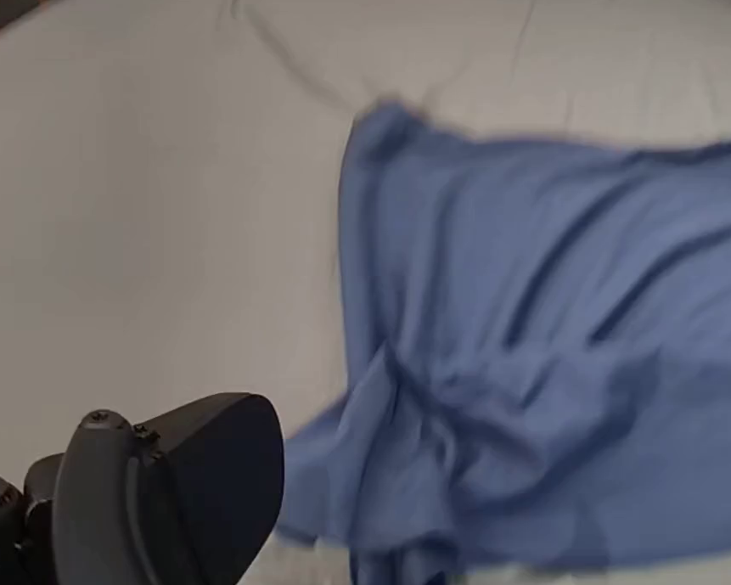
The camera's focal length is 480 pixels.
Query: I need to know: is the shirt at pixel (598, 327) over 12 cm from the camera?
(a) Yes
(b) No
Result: (a)
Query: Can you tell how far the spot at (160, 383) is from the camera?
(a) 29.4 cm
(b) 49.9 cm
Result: (a)
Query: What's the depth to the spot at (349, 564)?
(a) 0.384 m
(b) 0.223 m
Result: (b)
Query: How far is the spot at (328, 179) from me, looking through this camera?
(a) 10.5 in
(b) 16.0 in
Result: (b)
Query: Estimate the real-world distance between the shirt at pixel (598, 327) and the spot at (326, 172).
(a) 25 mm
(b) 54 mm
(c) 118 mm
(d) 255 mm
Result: (d)
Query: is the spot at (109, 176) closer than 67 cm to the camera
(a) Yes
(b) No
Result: (a)
